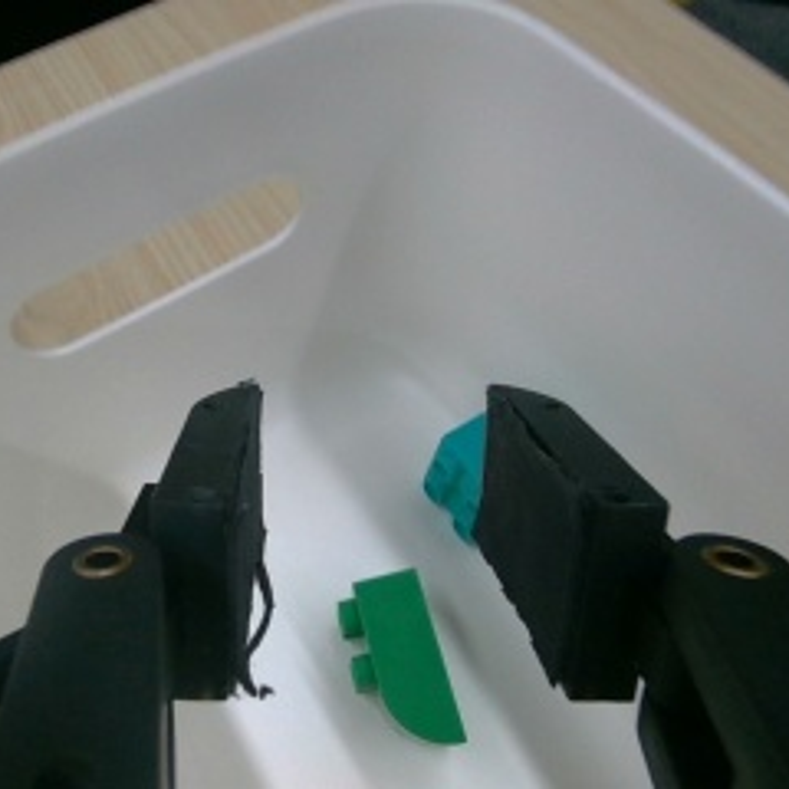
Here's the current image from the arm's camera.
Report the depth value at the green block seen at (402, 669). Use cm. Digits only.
21.6

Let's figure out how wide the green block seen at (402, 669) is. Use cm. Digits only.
2.8

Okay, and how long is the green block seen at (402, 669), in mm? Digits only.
46

